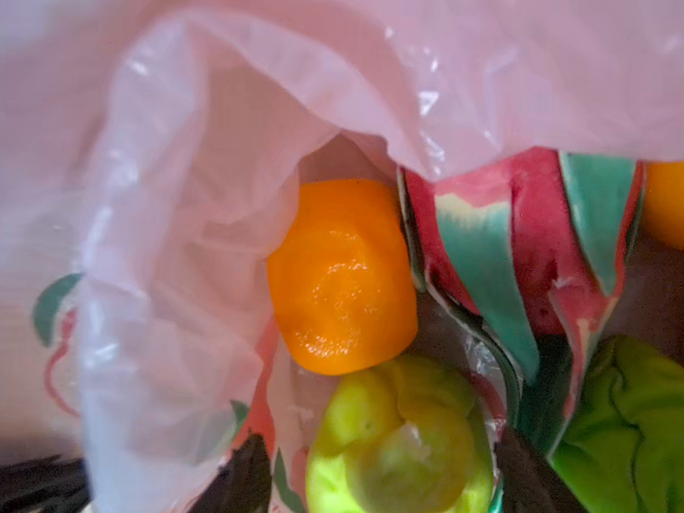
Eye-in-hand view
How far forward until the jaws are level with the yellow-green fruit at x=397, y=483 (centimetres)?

roughly 1.8 centimetres

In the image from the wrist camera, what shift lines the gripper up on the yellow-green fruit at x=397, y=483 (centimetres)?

right: 0.5 centimetres and down: 4.0 centimetres

